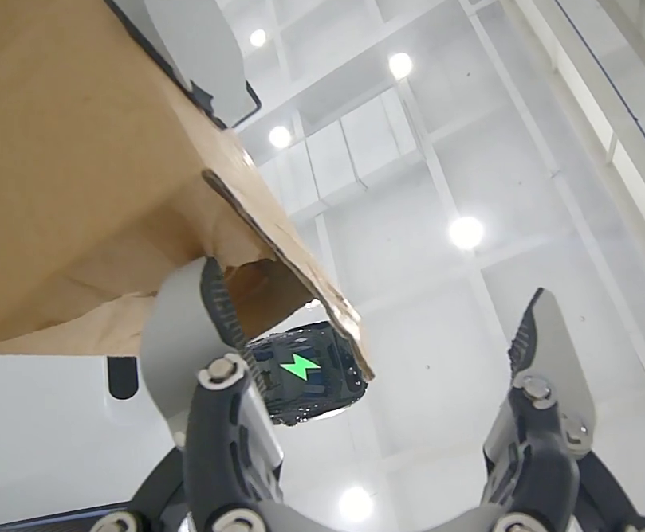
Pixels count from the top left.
What's the camera's distance to the spot at pixel (597, 60)? Answer: 3.94 m, roughly.
How far do you reckon the spot at pixel (510, 199) is from the spot at pixel (597, 60)? Answer: Best guess: 1.79 m.
Now determine: the spot at pixel (510, 199) or the spot at pixel (332, 251), which is farther from the camera? Answer: The spot at pixel (332, 251), by depth.
Is the spot at pixel (595, 91) in excess of 2 m from the lens? (Y/N) Answer: Y
I need the actual distance from the spot at pixel (489, 373) to the spot at pixel (328, 458), not the on-screen one. Answer: It comes to 2.70 m.
Is it the case that the spot at pixel (442, 216) is closer to the camera than the spot at pixel (489, 373)? (Y/N) Answer: N
